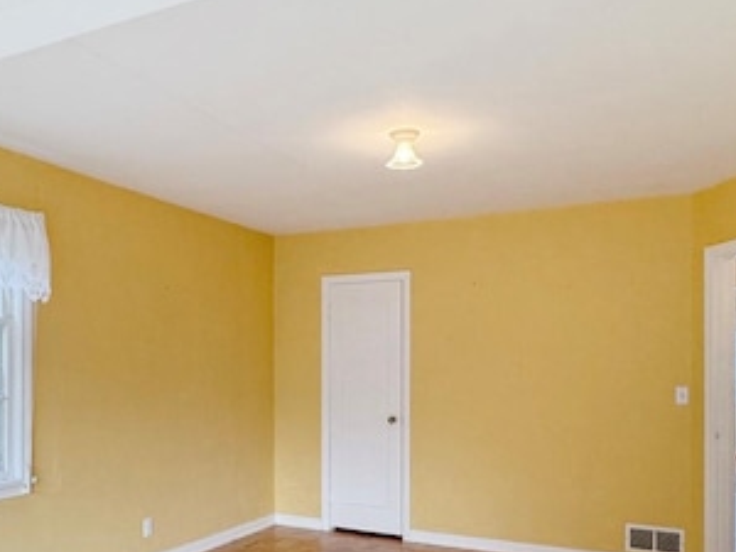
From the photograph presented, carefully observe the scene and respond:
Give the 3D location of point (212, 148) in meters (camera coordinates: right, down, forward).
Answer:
(-0.80, -0.62, 3.61)

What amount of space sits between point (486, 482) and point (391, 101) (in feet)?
10.4

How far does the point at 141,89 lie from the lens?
281cm

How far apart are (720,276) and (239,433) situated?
10.7 feet

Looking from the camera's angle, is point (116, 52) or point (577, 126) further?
point (577, 126)

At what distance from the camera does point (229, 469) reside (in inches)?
204

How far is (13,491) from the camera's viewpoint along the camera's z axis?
3259mm

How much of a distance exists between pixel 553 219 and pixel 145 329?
9.43 ft

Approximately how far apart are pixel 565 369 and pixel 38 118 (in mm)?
3741

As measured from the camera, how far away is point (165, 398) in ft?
14.7

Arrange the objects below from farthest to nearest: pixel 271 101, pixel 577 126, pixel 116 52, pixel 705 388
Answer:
pixel 705 388 > pixel 577 126 > pixel 271 101 > pixel 116 52

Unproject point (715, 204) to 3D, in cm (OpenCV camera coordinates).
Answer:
(198, -37, 489)

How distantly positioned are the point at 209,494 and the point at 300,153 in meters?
2.58

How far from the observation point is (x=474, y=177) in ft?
14.5

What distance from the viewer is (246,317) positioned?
18.3 feet

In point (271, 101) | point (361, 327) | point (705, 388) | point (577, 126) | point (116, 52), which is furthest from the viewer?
point (361, 327)

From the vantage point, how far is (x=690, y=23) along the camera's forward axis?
2.62m

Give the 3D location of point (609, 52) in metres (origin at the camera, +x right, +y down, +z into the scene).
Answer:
(0.77, -0.72, 2.79)

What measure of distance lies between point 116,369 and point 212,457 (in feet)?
4.06

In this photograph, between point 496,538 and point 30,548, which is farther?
point 496,538

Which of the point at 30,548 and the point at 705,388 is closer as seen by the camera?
the point at 30,548

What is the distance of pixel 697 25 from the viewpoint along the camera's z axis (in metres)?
2.64

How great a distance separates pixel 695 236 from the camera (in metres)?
5.06
